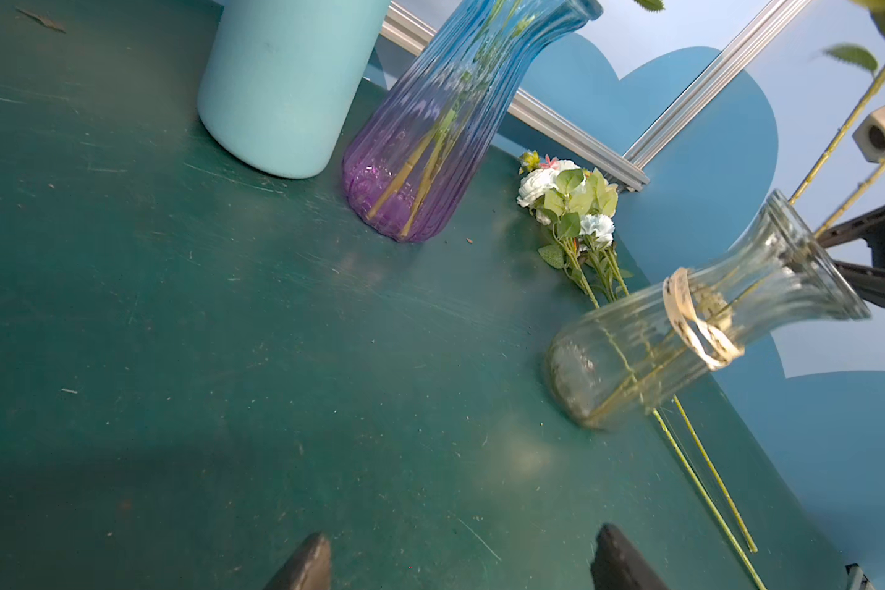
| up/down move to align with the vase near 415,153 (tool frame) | 35 mm up. |
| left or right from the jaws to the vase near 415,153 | Left. |
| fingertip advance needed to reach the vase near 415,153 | 258 mm. |
